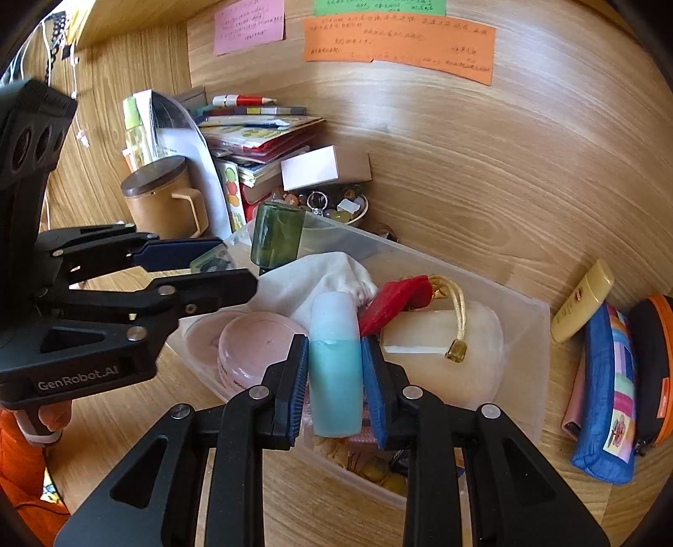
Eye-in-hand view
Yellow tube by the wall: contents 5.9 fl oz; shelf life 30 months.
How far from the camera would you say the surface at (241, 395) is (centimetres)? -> 7.5 cm
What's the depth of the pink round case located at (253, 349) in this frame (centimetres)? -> 13.9 cm
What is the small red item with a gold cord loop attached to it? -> A small red pouch
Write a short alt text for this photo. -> Black robotic grippers reach over a clear plastic bin of toiletries and small items on a wooden desk.
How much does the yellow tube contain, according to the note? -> The note says the yellow tube contains 5.9 fl oz.
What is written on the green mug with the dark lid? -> The mug with the dark lid is tan or brown, not green, and no writing can be seen on it.
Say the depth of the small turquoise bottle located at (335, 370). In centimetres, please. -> 10.7 cm
